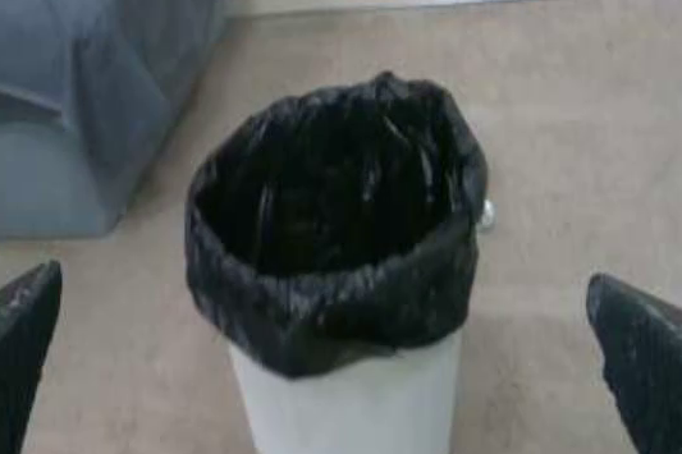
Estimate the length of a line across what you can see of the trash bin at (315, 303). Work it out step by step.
True span ≈ 21.0 cm
Edge pixels: (190, 288), (464, 322)
Apparent span = √((464 − 190)² + (322 − 288)²) = 276 px
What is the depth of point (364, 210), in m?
0.63
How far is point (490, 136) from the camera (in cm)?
100.3
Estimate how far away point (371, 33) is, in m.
1.35
